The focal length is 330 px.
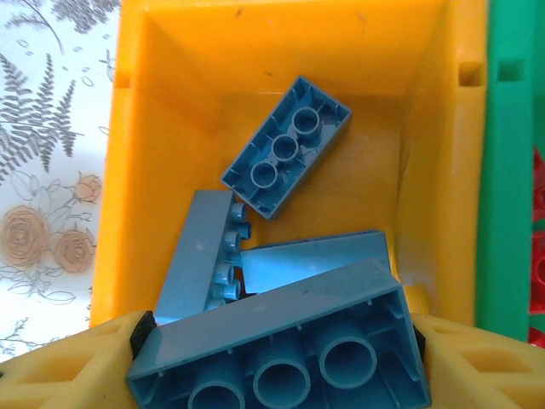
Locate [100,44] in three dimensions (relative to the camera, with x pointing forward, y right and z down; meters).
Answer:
(0.210, -0.112, -0.102)

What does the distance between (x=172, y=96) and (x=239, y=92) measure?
0.053m

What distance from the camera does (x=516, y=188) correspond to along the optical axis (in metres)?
0.089

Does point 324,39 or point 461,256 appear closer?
point 461,256

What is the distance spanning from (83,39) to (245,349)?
227 millimetres

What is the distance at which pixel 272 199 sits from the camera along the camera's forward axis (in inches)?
6.36

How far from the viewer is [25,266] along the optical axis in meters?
0.212

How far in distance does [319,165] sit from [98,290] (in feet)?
0.375

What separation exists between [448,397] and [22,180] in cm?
25.7

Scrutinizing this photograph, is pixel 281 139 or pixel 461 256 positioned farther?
pixel 281 139

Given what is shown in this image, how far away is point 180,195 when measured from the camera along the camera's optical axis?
14.9 centimetres

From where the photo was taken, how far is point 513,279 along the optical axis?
0.088 meters

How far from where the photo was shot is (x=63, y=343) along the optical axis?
0.242 ft

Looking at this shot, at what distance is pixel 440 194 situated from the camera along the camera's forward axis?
97 mm

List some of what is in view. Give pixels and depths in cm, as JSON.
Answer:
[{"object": "green plastic bin", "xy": [512, 171], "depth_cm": 9.0}, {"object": "blue studded plastic brick", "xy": [281, 337], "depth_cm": 7.6}, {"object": "open orange-yellow plastic bin", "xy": [137, 128], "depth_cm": 11.9}]

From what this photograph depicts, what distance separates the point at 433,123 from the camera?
0.106m

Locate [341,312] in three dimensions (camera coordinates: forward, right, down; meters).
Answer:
(0.079, 0.016, 0.026)

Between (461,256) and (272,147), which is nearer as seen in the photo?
(461,256)
